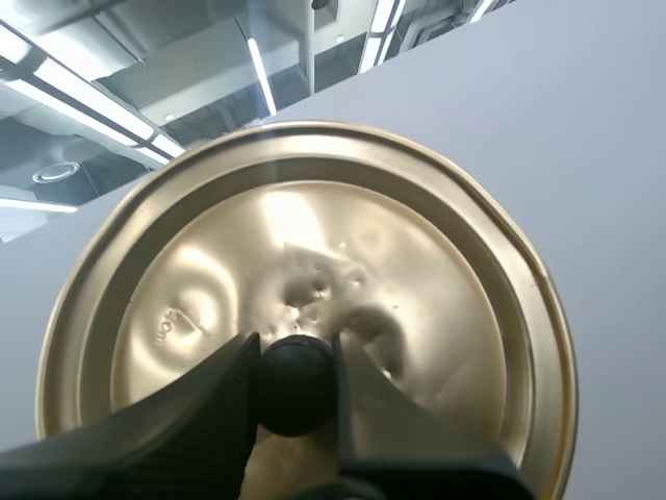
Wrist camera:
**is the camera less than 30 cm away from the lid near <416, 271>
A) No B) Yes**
B

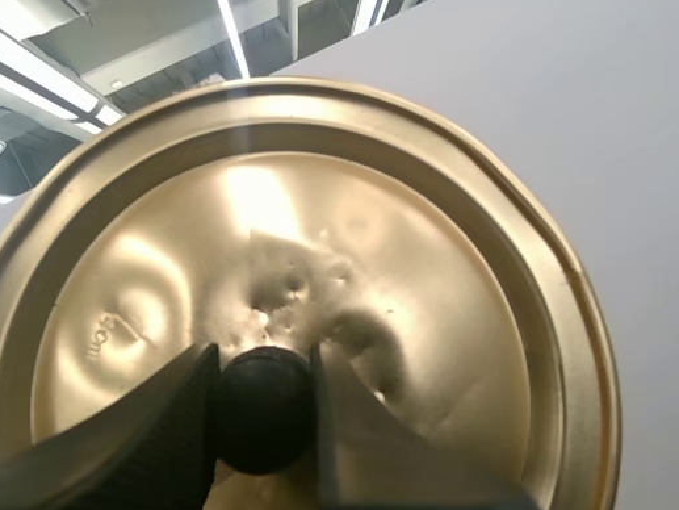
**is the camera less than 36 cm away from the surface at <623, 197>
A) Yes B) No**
A

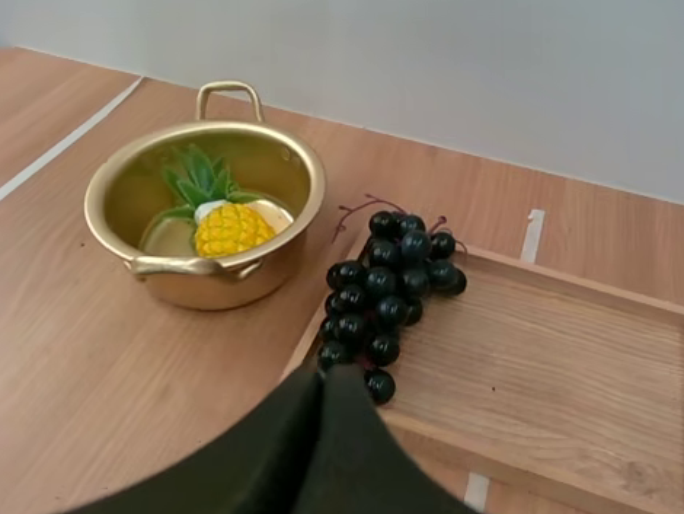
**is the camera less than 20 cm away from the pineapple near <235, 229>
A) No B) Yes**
A

